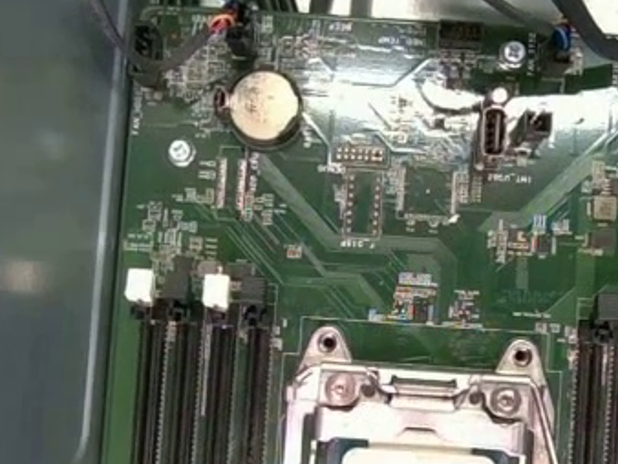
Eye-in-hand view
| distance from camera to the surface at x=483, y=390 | 19.7 cm |
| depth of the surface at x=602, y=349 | 19.5 cm |
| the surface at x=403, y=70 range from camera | 21.6 cm |
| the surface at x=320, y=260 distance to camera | 21.1 cm |
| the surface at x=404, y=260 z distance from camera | 20.8 cm |
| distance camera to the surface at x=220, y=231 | 21.4 cm |
